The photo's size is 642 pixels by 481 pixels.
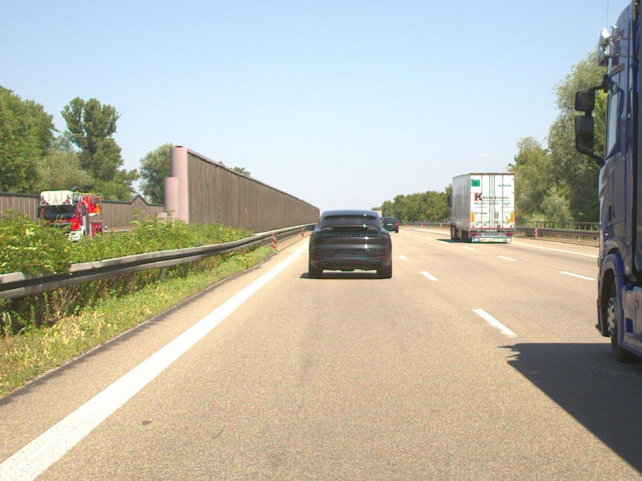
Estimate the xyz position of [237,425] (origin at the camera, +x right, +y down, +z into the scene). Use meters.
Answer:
(-0.60, 1.33, 11.63)

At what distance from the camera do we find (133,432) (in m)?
11.2

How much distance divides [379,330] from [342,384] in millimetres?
6591

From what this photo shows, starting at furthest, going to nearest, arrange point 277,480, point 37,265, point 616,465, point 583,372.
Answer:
point 37,265 → point 583,372 → point 616,465 → point 277,480

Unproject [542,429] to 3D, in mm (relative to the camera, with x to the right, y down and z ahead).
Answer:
(1581, 1343, 11504)

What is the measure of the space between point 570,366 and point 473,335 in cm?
427

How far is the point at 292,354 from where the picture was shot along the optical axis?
17507 millimetres

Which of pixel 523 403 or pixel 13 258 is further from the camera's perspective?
pixel 13 258

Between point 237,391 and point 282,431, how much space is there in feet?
7.94

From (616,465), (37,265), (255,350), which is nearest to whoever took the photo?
(616,465)

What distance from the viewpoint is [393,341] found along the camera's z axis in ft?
63.0

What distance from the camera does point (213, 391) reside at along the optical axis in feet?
45.1

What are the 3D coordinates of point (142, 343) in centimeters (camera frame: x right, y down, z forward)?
(-206, 118, 1872)

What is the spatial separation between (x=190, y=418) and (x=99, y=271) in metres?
12.0

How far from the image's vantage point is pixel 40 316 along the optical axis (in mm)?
21106

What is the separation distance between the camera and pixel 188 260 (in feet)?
107

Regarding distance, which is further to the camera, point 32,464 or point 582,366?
point 582,366

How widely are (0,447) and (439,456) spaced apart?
9.29ft

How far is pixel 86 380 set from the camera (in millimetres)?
14692

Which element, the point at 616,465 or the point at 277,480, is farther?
the point at 616,465

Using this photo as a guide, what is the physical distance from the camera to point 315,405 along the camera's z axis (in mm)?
12906

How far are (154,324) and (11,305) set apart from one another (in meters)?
4.36

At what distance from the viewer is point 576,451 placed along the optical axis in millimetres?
10425
